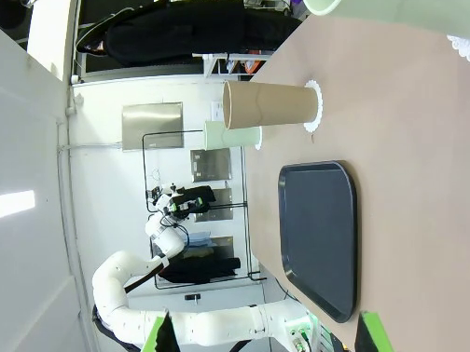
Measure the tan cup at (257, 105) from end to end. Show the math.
Real size ≈ 16.6 cm
Edges: (223, 105), (317, 105)
Apparent size = 317 - 223 = 94 px
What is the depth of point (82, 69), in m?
3.758
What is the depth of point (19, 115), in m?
2.427
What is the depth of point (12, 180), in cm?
237.5
